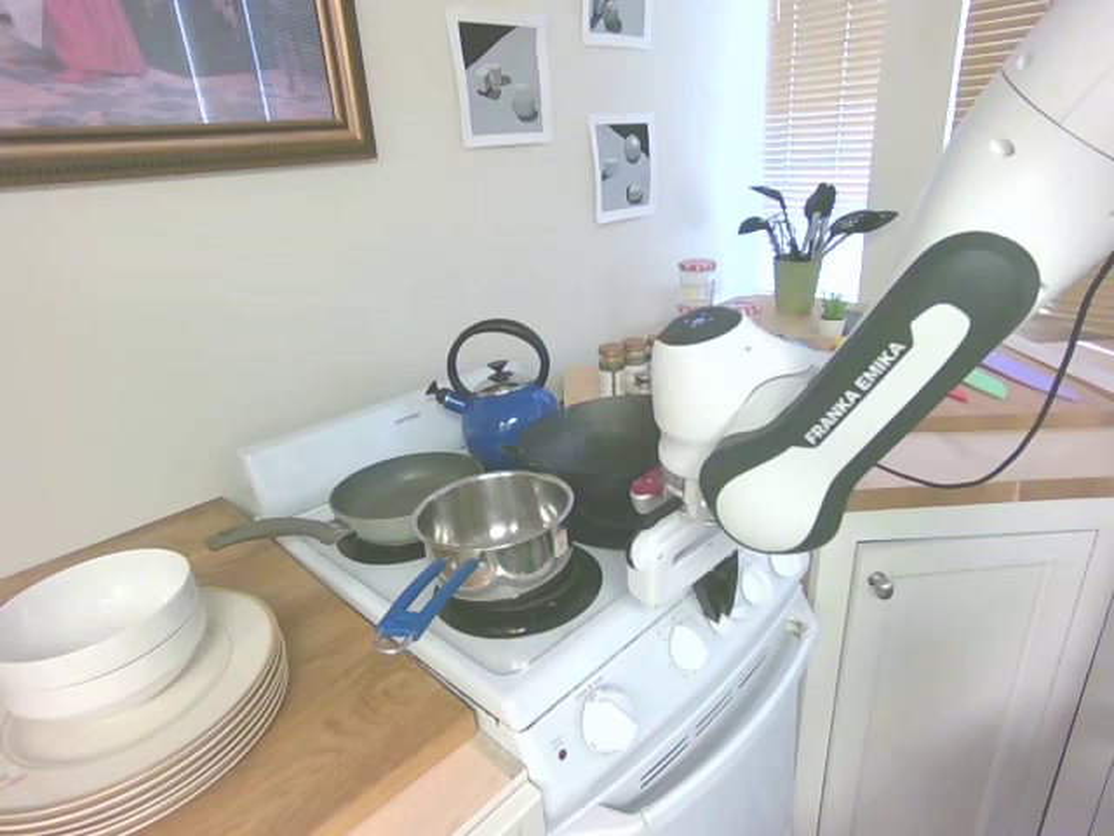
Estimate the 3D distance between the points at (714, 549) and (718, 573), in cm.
4.7
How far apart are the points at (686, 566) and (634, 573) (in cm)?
5.0
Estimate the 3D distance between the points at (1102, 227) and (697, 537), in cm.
38.5
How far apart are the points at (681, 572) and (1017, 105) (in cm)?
43.3
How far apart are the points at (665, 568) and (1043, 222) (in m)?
0.388
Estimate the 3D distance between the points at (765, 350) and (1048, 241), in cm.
20.5
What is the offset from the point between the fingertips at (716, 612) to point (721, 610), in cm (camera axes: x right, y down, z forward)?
0.1, -0.7, -1.8
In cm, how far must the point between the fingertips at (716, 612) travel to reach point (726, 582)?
5.1
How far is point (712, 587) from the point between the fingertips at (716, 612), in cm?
6.0
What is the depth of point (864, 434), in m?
0.410
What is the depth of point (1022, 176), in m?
0.343
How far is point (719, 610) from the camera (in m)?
0.718
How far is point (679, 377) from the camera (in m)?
0.544
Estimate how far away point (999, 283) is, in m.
0.347
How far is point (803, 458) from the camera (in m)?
0.434
